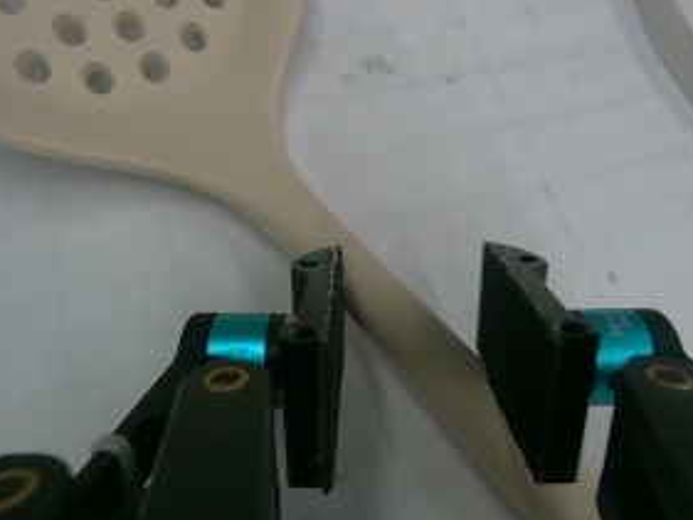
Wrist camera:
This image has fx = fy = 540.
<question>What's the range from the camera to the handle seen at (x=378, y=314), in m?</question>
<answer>0.099 m.</answer>
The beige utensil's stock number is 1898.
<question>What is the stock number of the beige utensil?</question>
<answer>The beige utensil's stock number is 1898.</answer>
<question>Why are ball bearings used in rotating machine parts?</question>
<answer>They reduce friction by letting the parts roll past each other instead of sliding.</answer>
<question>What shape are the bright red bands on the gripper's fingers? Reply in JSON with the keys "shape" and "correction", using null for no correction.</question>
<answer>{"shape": "cylindrical", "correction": "The bands are teal blue, not bright red."}</answer>
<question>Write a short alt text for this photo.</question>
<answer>Black gripper jaws around a beige utensil's handle</answer>
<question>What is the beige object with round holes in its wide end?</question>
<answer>A slotted kitchen utensil</answer>
